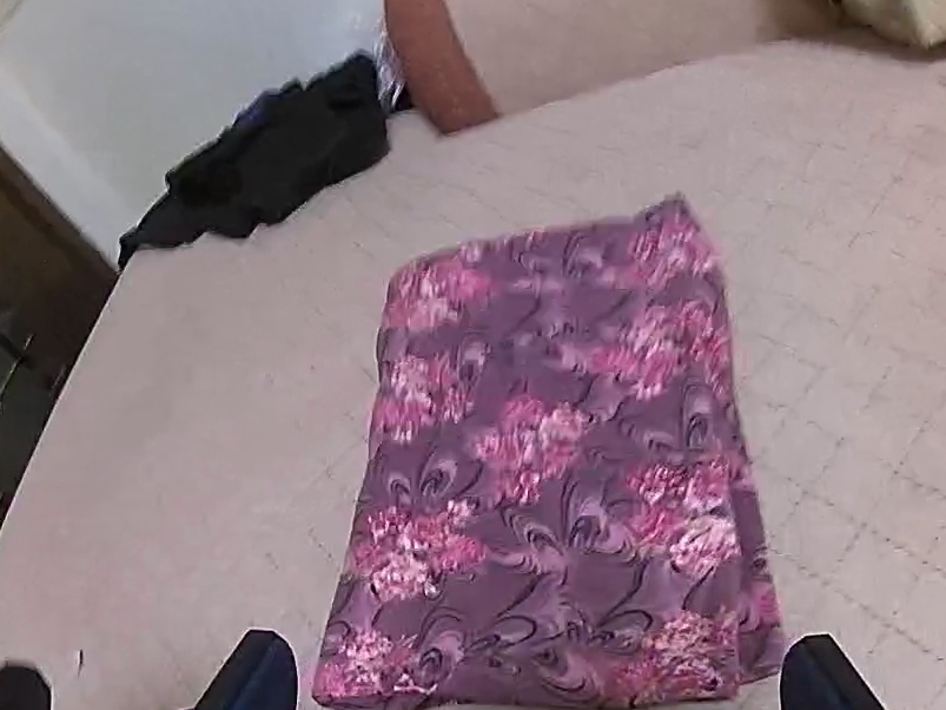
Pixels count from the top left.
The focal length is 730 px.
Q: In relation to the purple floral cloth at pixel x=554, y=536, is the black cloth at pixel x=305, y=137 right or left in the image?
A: left
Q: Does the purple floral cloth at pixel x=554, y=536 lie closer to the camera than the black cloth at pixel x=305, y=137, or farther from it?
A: closer
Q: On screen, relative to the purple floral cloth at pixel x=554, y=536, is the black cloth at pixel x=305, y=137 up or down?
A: up
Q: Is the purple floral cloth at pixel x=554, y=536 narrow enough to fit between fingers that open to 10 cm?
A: no
